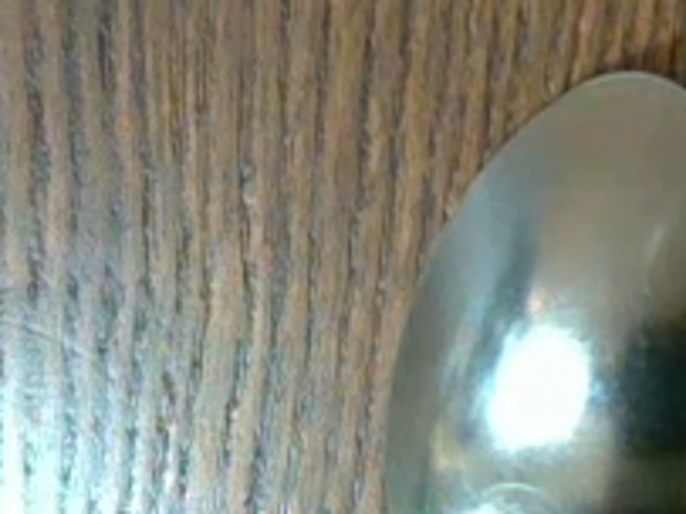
Prompt: please estimate depth for the surface at (265, 65)
I need it in centimeters.
Response: 7.8 centimetres

Prompt: Which is closest to the camera between the surface at (650, 55) and the surface at (28, 451)?
Response: the surface at (650, 55)

Prompt: please estimate depth for the surface at (484, 42)
I need it in centimeters.
Response: 7.4 centimetres

